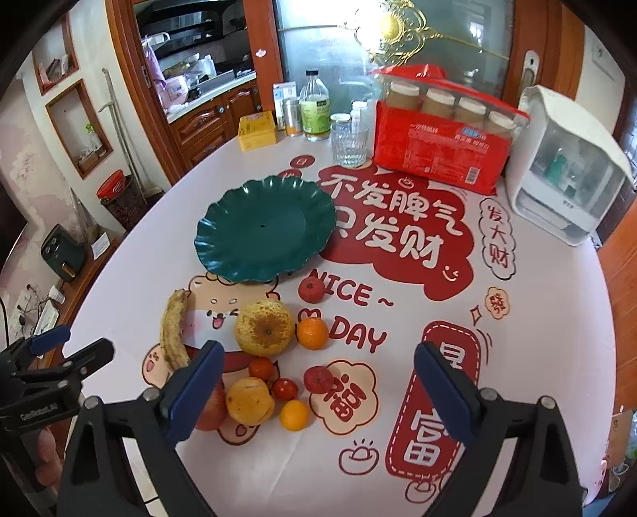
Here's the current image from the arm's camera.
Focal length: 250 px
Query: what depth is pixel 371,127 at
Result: The camera is 0.485 metres from pixel 371,127.
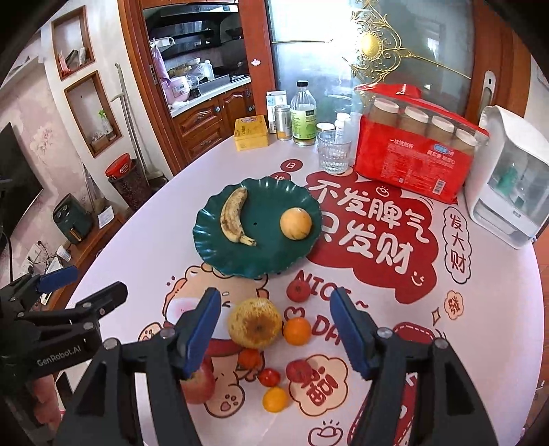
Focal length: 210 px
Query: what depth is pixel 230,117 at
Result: The camera is 1.542 metres from pixel 230,117.
